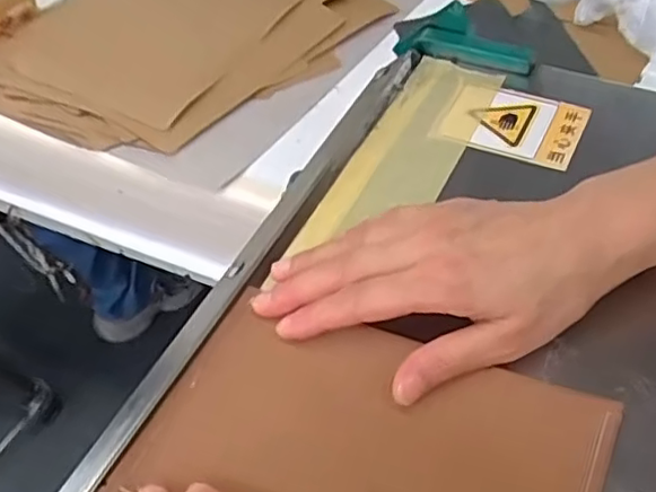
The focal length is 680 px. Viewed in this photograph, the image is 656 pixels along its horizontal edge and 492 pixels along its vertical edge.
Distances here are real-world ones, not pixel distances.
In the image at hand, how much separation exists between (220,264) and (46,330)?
3.091 feet

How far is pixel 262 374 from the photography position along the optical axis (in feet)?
1.059

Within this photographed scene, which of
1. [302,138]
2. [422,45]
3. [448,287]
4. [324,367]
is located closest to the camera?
[448,287]

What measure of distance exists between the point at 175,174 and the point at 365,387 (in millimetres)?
357

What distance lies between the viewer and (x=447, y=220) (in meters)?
0.312

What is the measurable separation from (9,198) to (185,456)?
2.051ft

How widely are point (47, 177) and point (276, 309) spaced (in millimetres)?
484

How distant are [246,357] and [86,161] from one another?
1.330 ft

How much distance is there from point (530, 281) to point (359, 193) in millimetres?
150

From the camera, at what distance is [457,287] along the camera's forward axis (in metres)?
0.284

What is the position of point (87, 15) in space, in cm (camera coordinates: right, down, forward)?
(-25.0, -24.6, 81.1)

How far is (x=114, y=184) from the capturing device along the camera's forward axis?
0.678m

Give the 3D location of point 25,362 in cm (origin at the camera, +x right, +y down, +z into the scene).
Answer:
(-58.2, 23.7, 146.7)

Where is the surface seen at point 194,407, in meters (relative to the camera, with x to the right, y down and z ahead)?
(-0.057, 0.073, 0.316)

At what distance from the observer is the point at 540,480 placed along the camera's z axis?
26.5cm

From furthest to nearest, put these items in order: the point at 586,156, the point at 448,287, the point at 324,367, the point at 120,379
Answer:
1. the point at 120,379
2. the point at 586,156
3. the point at 324,367
4. the point at 448,287

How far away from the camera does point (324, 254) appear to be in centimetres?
33.7

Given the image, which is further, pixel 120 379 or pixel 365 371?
pixel 120 379

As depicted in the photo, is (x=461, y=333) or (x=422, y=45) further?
(x=422, y=45)

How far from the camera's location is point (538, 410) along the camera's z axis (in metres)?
0.279

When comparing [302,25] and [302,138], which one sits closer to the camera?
[302,138]

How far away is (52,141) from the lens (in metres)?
0.681

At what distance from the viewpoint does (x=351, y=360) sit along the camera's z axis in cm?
31.9
